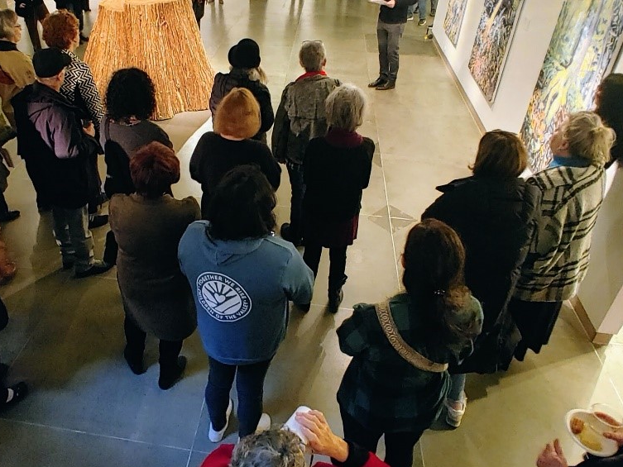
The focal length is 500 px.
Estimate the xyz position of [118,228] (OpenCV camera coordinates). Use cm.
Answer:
(-80, -2, 198)

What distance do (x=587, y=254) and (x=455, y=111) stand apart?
389cm

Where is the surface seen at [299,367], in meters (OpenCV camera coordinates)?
(-0.09, 0.74, 2.89)

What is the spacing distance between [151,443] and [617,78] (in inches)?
119

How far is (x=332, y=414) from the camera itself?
2.68m

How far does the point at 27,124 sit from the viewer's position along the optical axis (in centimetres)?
259

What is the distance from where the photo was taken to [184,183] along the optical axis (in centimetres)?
425

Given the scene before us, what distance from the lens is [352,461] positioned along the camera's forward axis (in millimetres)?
1354

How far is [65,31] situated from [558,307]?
10.7 feet

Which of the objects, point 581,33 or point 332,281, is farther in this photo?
point 581,33

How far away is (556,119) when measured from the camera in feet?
13.0

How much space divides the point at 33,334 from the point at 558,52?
13.7ft

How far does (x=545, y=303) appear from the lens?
112 inches

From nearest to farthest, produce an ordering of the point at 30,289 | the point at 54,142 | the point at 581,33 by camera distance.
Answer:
the point at 54,142, the point at 30,289, the point at 581,33

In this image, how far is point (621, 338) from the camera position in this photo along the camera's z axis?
338 cm

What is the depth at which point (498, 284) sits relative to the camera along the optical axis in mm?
2324

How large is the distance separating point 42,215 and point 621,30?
4.14 m

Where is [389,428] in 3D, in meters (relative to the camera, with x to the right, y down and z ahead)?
(0.25, 0.68, 1.90)

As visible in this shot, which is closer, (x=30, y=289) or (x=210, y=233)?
(x=210, y=233)

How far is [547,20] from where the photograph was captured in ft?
14.5

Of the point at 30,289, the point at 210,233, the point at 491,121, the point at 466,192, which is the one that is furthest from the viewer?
the point at 491,121

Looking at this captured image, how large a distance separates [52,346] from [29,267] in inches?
31.0
